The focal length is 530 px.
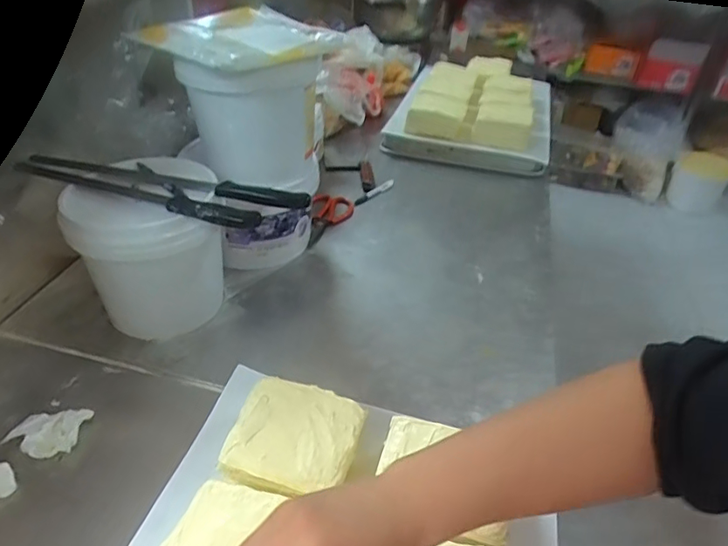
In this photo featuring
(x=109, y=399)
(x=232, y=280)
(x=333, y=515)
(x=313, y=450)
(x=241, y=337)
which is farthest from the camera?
(x=232, y=280)

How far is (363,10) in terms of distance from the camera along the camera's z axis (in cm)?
150.4

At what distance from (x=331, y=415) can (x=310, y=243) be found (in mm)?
407

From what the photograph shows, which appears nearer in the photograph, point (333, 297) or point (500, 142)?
point (333, 297)

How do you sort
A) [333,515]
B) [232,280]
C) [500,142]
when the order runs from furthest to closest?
[500,142]
[232,280]
[333,515]

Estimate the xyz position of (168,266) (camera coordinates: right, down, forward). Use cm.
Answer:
(-24.3, -0.8, 66.6)

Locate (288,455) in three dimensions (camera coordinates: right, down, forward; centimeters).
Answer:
(-7.3, 17.7, 51.6)

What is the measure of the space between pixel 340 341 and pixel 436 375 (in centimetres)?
14.1

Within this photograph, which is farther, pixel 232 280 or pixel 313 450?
pixel 232 280

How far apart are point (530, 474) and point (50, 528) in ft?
1.605

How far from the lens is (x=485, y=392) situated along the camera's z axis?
70.7 cm

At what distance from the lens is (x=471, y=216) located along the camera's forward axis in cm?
111.7

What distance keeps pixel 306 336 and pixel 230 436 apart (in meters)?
0.252

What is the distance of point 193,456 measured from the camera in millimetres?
563

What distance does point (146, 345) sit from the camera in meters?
0.721

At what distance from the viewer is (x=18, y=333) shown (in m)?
0.724

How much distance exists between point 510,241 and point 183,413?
629mm

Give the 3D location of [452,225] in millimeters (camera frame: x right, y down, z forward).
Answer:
(168, -90, 1013)

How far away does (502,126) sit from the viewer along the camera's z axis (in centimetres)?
112.6

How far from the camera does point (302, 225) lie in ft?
2.808

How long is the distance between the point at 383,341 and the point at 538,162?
603 mm

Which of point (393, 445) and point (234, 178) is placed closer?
point (393, 445)

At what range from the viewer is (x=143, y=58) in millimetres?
764
